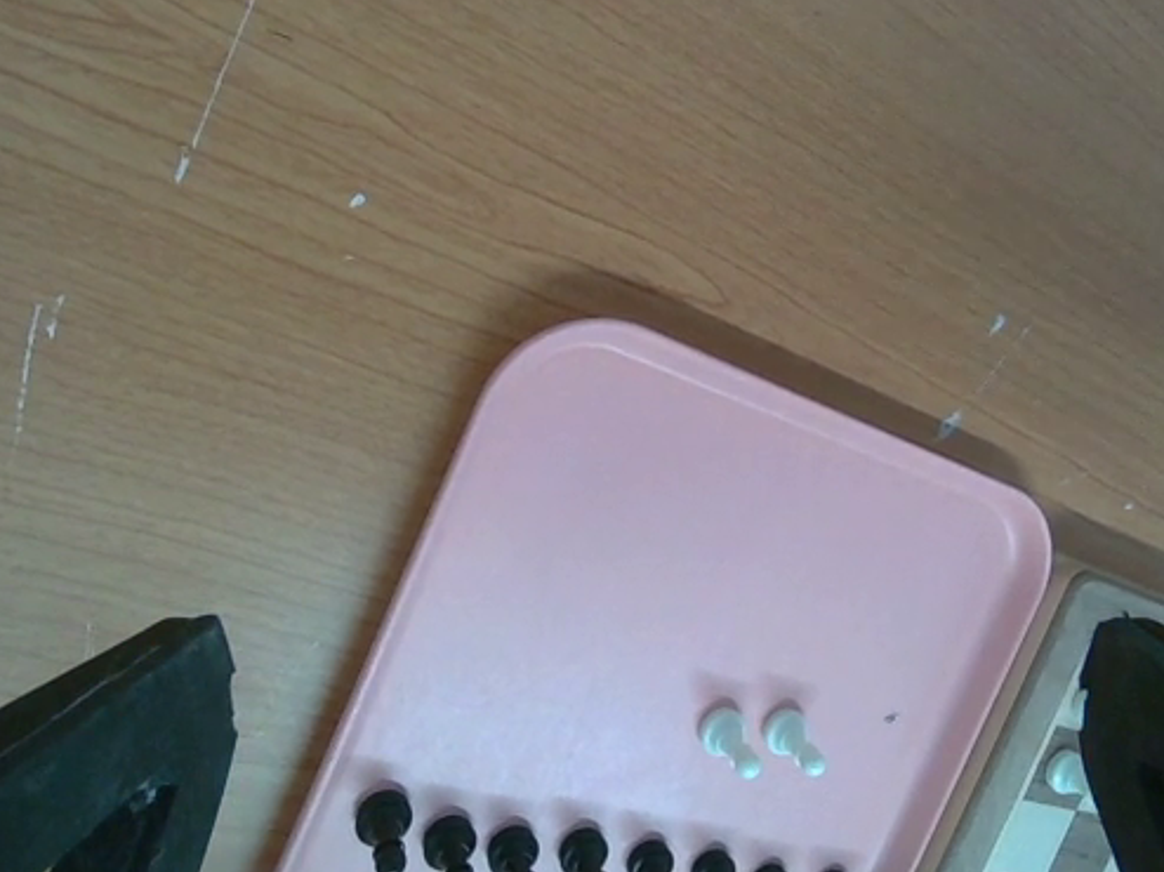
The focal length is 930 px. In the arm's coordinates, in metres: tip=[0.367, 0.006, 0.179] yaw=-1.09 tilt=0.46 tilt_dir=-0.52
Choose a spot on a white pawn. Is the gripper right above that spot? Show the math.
White pawn: pixel (788, 727)
Where the gripper would land: (416, 365)
Offset right in the picture ≈ 0.115 m
Offset up in the picture ≈ -0.133 m
Picture right, in the arm's axes = (cos(yaw), sin(yaw)) = (cos(-1.09), sin(-1.09)) = (0.462, -0.887)
Picture up, in the arm's axes = (-sin(yaw), cos(yaw)) = (0.887, 0.462)
Move = offset right × picture right + offset up × picture up = 0.115 × (0.462, -0.887) + (-0.133) × (0.887, 0.462) = (-0.065, -0.163) m
New position = tip + move = (0.367, 0.006) + (-0.065, -0.163) = (0.302, -0.157) m
Distance to move = √((-0.065)² + (-0.163)²) = 0.175 m
Lined up (within 0.02 m)? 0.175 ≥ 0.02, so no
